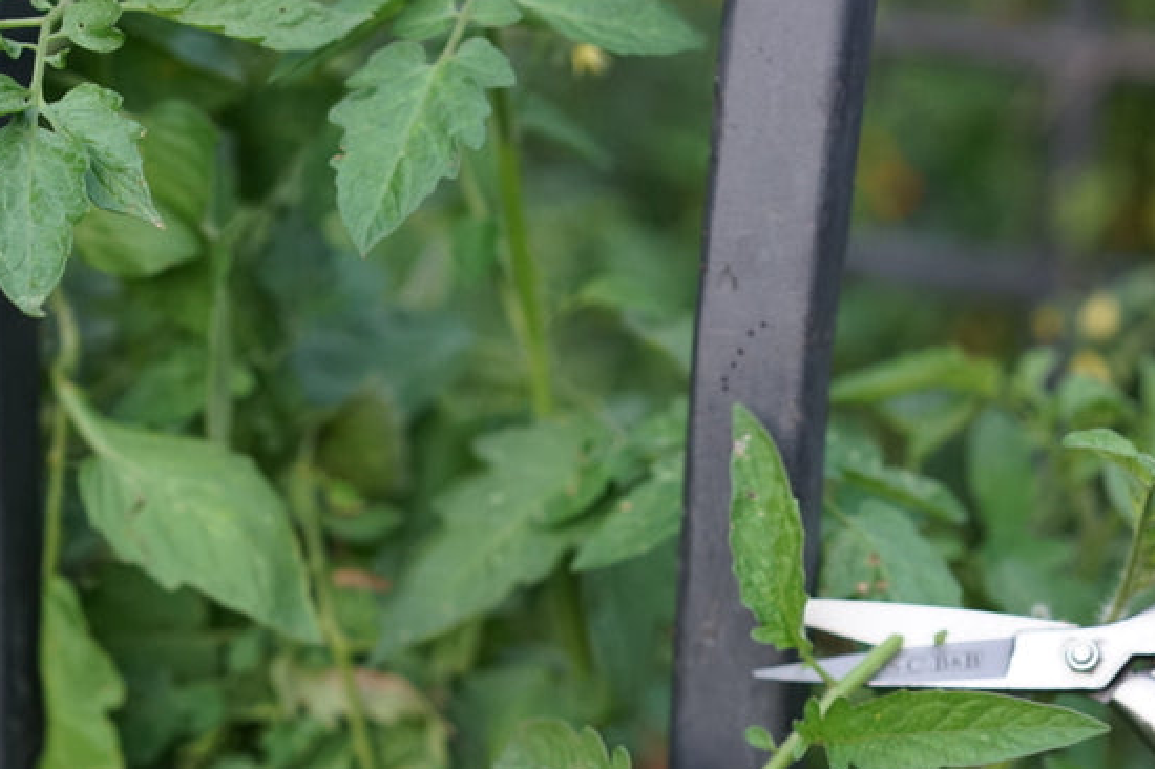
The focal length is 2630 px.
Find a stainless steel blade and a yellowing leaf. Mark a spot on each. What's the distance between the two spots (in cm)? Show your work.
Stainless steel blade: at (916, 620), depth ≈ 56.3 cm
Yellowing leaf: at (72, 721), depth ≈ 63.3 cm
Gap across the image ≈ 19.6 cm
Depth gap = 63.3 - 56.3 = 7.0 cm
Distance = √(gap across the image² + depth gap²) = √(19.6² + 7.0²) = 20.8 cm
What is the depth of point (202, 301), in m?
0.64
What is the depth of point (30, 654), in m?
0.63
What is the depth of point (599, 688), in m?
0.71
